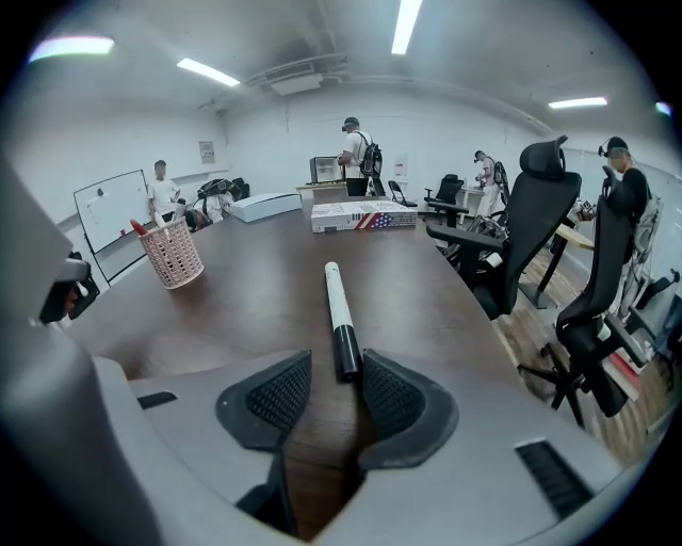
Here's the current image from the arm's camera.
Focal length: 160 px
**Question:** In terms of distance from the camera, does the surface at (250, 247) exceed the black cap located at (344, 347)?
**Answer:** yes

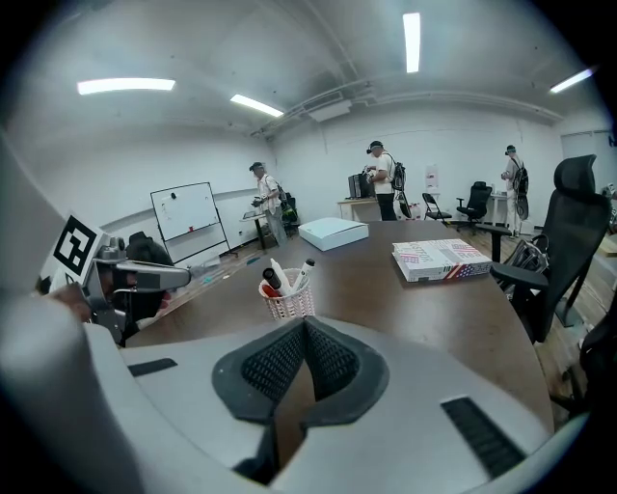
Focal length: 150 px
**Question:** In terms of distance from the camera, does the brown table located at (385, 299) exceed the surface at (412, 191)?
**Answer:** no

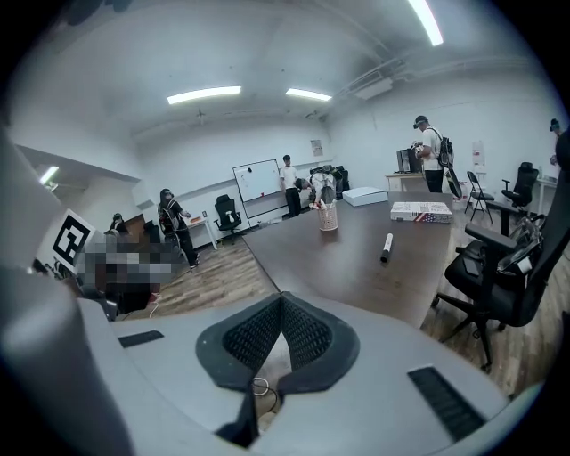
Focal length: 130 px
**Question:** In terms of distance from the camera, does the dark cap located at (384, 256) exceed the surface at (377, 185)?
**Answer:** no

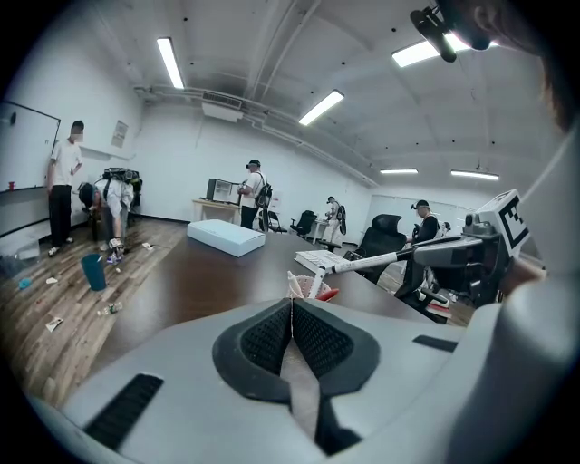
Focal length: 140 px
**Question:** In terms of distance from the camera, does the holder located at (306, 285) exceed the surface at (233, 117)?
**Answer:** no

